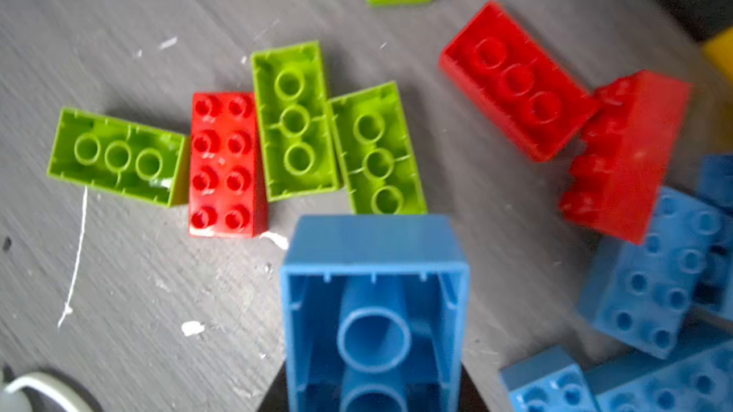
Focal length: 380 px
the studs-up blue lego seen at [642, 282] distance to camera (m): 0.158
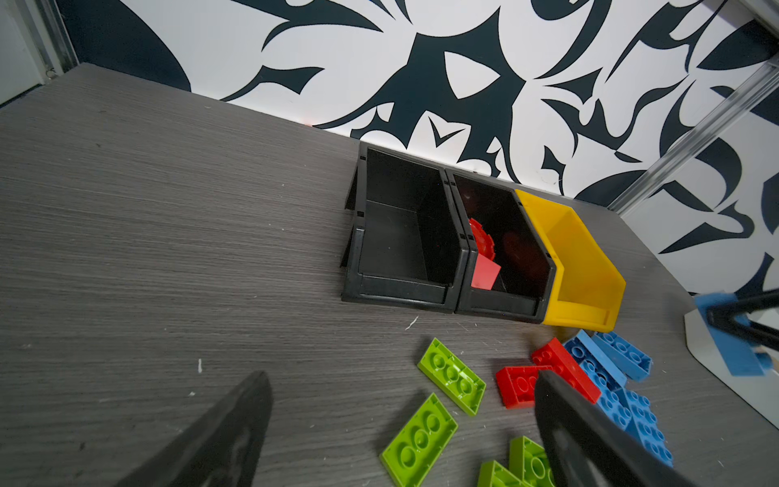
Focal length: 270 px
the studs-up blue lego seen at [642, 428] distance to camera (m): 0.294
